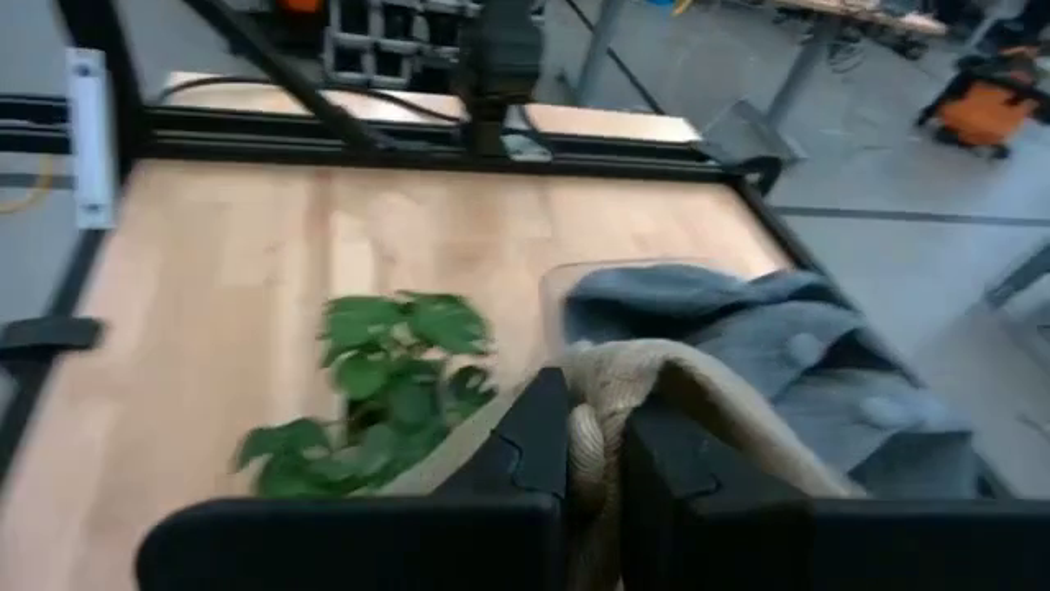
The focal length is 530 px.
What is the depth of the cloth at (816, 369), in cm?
29.3
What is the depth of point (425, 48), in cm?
211.5
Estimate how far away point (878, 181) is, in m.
2.979
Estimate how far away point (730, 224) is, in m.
0.691
